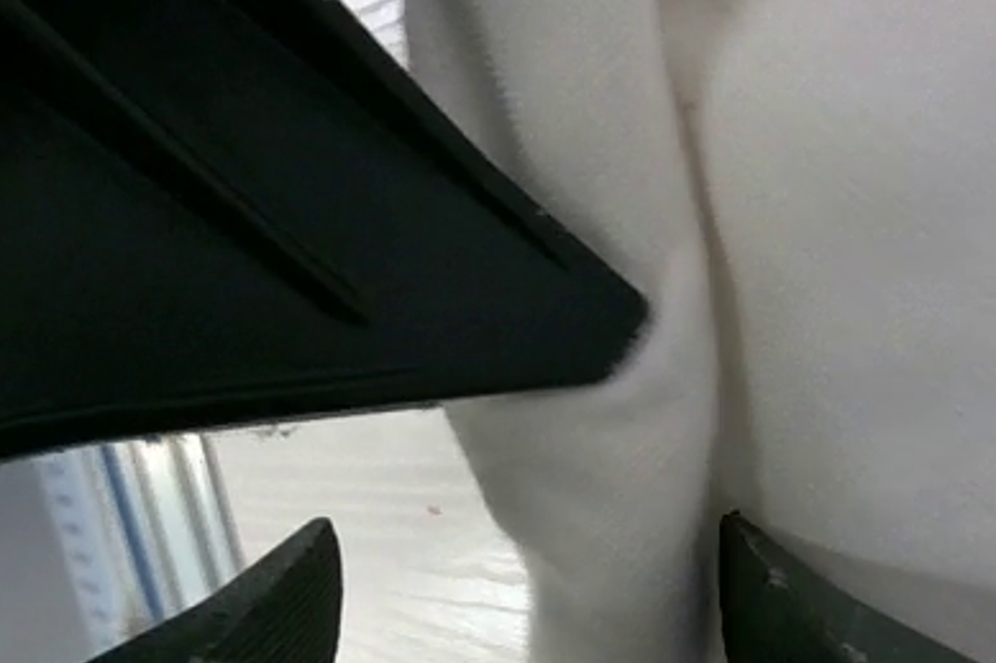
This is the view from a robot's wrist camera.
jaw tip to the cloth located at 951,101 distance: 8.2 centimeters
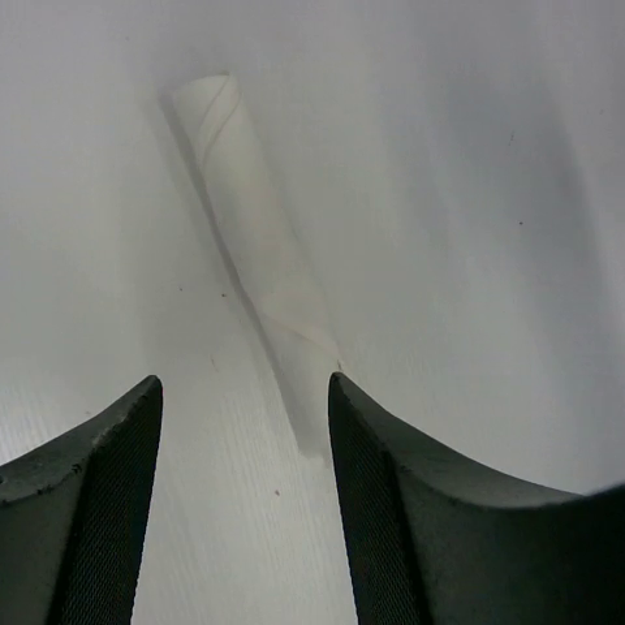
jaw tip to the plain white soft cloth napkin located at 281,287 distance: 20.1 centimeters
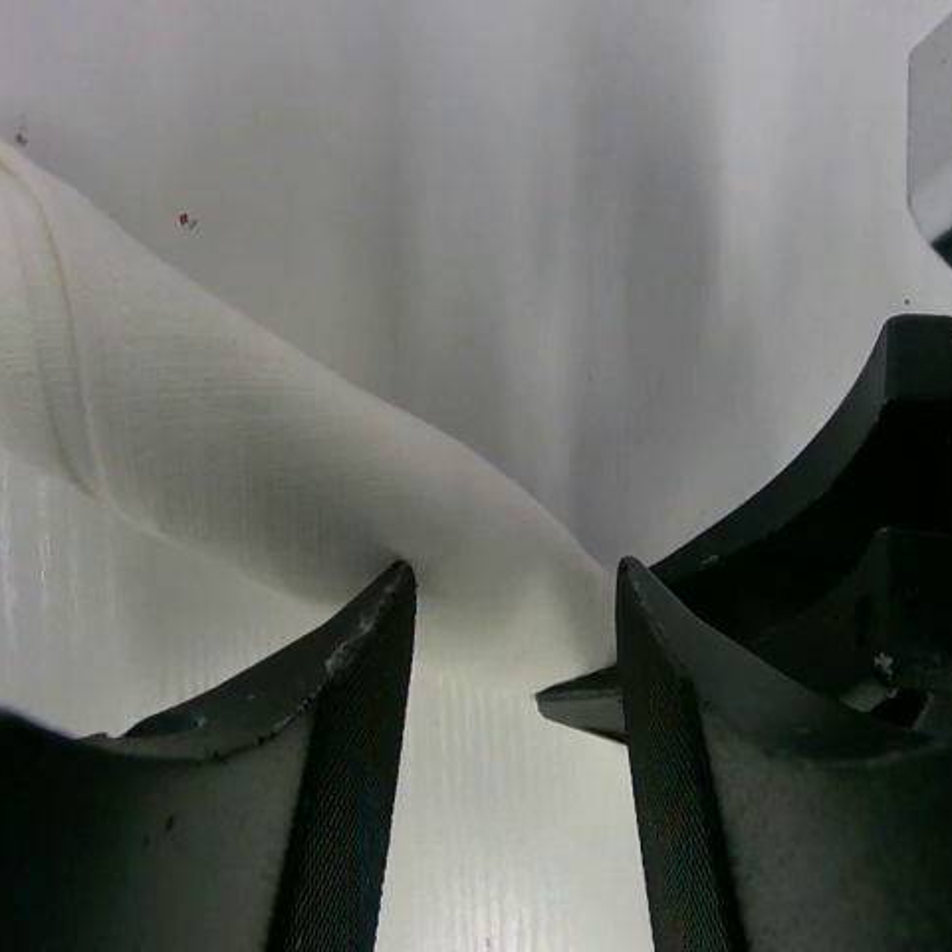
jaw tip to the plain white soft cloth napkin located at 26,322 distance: 9.5 centimeters
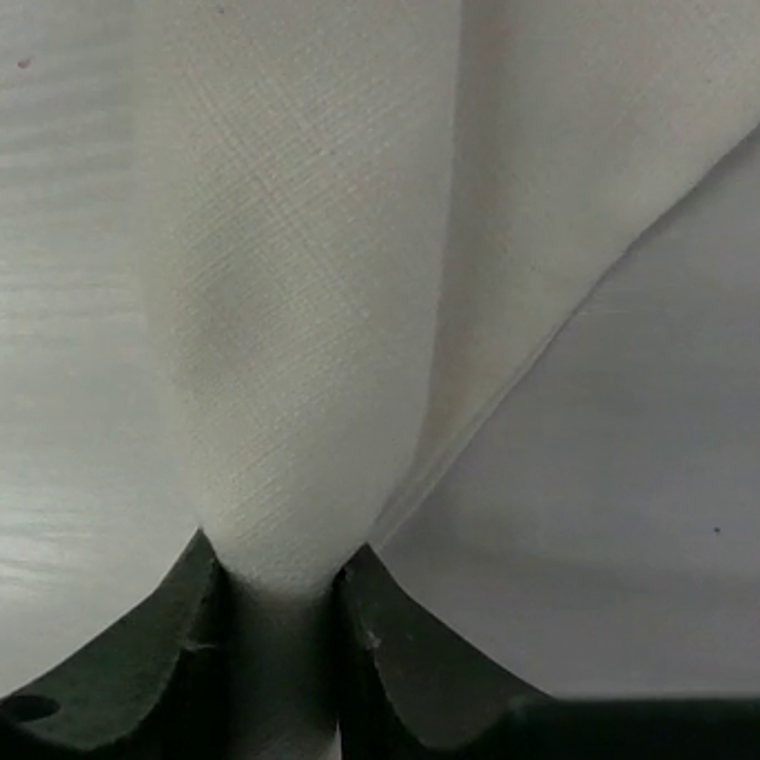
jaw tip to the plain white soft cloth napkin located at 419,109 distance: 7.5 centimeters
